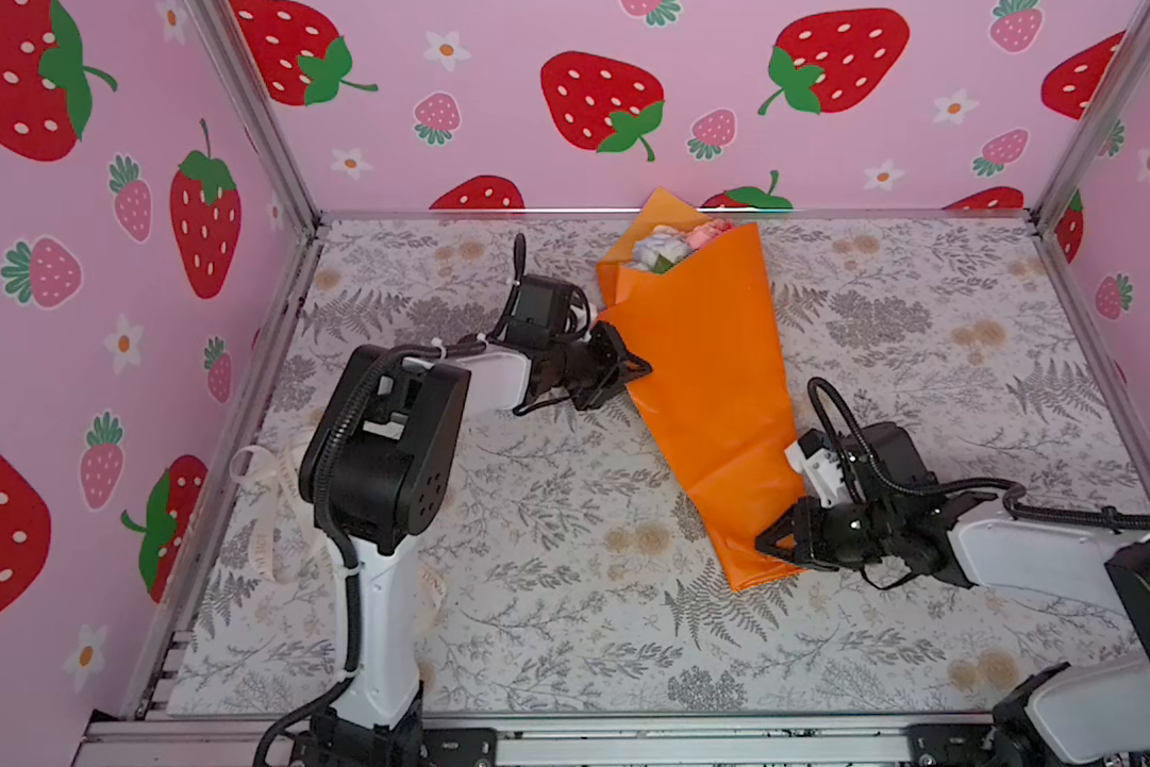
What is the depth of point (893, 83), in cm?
110.2
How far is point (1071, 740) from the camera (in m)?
0.616
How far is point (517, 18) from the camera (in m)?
1.025
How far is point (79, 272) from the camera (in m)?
0.767
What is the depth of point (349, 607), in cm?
58.7
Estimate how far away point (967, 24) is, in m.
1.035
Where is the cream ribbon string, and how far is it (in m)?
(273, 553), 0.863 m
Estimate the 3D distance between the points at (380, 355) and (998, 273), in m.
0.939
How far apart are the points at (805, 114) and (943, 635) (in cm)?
70.6
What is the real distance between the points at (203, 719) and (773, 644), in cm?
59.7
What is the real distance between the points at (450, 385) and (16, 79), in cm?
50.1
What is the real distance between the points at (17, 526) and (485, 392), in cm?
42.3
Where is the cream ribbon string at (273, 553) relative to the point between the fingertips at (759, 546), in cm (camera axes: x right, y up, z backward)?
-54.3, -0.1, 2.1
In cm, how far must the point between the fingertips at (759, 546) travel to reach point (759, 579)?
3.5
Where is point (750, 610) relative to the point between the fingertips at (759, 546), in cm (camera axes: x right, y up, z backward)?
-1.4, -6.0, 3.0
